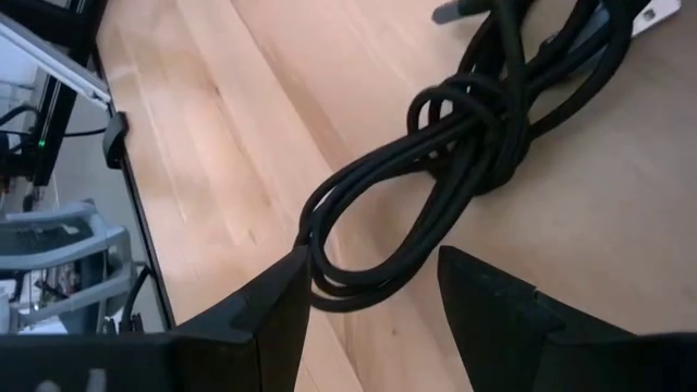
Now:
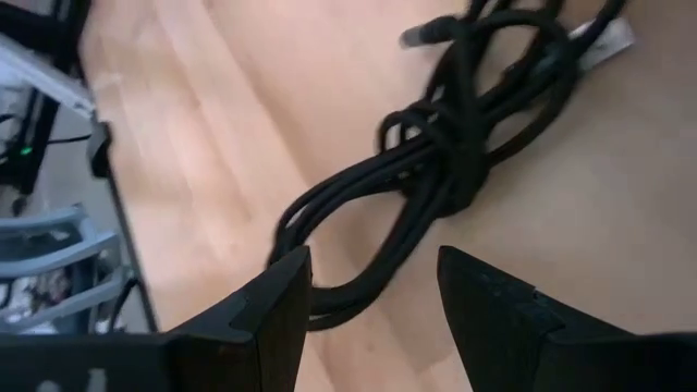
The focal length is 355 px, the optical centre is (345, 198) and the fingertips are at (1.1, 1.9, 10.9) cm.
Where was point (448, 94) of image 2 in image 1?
[487, 64]
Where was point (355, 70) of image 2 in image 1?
[383, 51]
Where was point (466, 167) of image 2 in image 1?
[507, 139]
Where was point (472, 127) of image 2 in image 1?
[517, 96]
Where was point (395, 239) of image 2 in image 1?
[425, 223]
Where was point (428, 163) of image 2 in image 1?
[462, 140]
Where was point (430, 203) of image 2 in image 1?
[465, 181]
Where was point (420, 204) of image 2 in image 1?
[455, 182]
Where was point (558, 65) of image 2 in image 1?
[609, 28]
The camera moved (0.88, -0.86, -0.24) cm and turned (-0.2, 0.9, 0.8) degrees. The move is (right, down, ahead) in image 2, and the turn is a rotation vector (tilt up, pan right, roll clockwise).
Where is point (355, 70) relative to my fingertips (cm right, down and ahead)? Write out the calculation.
Same point in image 1: (383, 51)
Lens distortion: small
Corrected for the turn = (383, 51) rotated by (0.2, -0.9, -0.8) degrees = (375, 49)
Shift in y = 49 − 70 = -21 px
Pixels from centre = 49 − 198 = -149 px
Depth = (focal length × move down − pixels from centre × move ahead) ÷ shift = (355 × (-0.86) − (-149) × (-0.24)) ÷ (-21) = (-305.3 − 35.76) ÷ (-21) = -341.06 ÷ (-21) = 16.2 cm
Right of the camera = (x − centre x) × depth ÷ focal length = (355 − 345) × 16.2 ÷ 355 = 0.5 cm
Down from the camera = (y − centre y) × depth ÷ focal length = (70 − 198) × 16.2 ÷ 355 = -5.8 cm
From the fingertips = (right, down, depth) − fingertips = (0.5, -5.8, 16.2) − (1.1, 1.9, 10.9) = (-0.6, -7.7, 5.3) cm
Would closing now pinch that exact spot? no
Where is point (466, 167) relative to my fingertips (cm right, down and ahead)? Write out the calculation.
Same point in image 1: (507, 139)
Lens distortion: small
Corrected for the turn = (507, 139) rotated by (0.2, -0.9, -0.8) degrees = (500, 136)
Shift in x = 500 − 466 = 34 px
Pixels from centre = 500 − 345 = 155 px
Depth = (focal length × move right − pixels from centre × move ahead) ÷ shift = (355 × 0.88 − 155 × (-0.24)) ÷ 34 = (312.4 − (-37.2)) ÷ 34 = 349.6 ÷ 34 = 10.3 cm
Right of the camera = (x − centre x) × depth ÷ focal length = (466 − 345) × 10.3 ÷ 355 = 3.5 cm
Down from the camera = (y − centre y) × depth ÷ focal length = (167 − 198) × 10.3 ÷ 355 = -0.9 cm
From the fingertips = (right, down, depth) − fingertips = (3.5, -0.9, 10.3) − (1.1, 1.9, 10.9) = (2.4, -2.8, -0.6) cm
Would closing now pinch that exact spot? no
